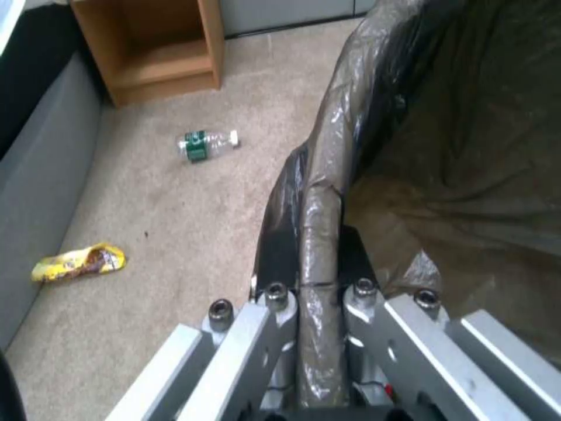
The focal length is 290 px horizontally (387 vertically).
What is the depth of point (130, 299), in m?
0.63
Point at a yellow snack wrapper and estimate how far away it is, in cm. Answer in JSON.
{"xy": [102, 258], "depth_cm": 66.1}
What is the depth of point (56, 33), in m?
0.79
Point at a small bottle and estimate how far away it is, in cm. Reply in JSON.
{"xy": [201, 145], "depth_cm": 80.9}
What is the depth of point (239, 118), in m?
0.93
